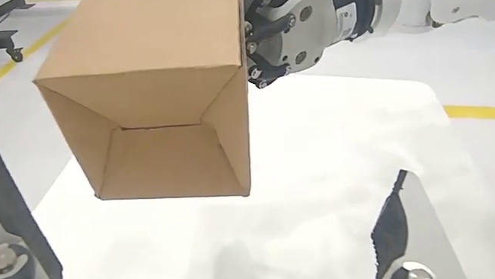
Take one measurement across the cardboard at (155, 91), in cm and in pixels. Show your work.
True size: about 8.2 cm
Opposite edges: (43, 98), (246, 86)
Size in the image = sqrt((246 - 43)^2 + (98 - 86)^2) = 203 px
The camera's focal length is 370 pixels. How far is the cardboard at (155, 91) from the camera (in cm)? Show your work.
Distance from the camera = focal length * true size / size in the image = 370 * 8.2 / 203 = 14.9 cm
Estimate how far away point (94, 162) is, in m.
0.178
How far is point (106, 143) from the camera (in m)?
0.177
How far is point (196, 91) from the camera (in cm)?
14.9
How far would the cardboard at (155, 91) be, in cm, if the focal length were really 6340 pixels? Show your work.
Distance from the camera = focal length * true size / size in the image = 6340 * 8.2 / 203 = 256.1 cm
